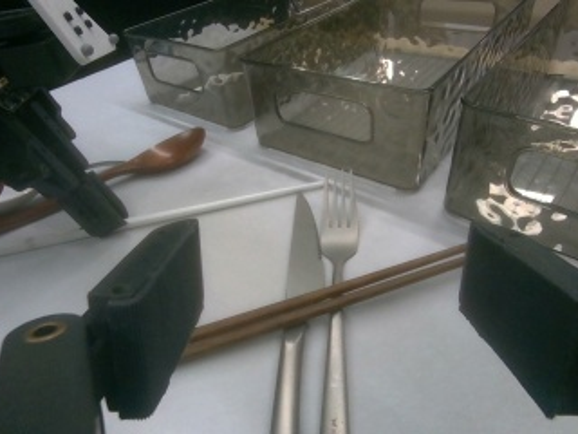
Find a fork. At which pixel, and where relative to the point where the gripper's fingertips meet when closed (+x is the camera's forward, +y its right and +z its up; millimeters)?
(338,235), offset (138, 21, -5)

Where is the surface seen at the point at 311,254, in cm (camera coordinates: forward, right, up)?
(24.1, 1.4, -2.3)

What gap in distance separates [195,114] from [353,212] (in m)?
0.220

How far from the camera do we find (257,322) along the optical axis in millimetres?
198

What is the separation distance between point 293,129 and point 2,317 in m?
0.229

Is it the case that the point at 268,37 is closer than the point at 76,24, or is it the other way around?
the point at 76,24

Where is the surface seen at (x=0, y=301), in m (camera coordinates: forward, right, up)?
(0.244, -0.178, -0.052)

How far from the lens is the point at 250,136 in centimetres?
36.3

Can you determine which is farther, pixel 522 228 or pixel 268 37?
pixel 268 37

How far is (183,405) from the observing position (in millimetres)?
181

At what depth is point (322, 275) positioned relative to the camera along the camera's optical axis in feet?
0.743

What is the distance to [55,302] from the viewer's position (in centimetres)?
23.8

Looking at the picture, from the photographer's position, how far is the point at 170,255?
0.081m

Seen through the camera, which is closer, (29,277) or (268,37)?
(29,277)

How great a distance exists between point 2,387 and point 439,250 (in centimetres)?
20.1

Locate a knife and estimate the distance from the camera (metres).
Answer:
(302, 252), 0.243 metres

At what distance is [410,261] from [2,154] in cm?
22.4

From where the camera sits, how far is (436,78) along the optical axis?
41.1 centimetres

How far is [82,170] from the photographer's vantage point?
262 millimetres
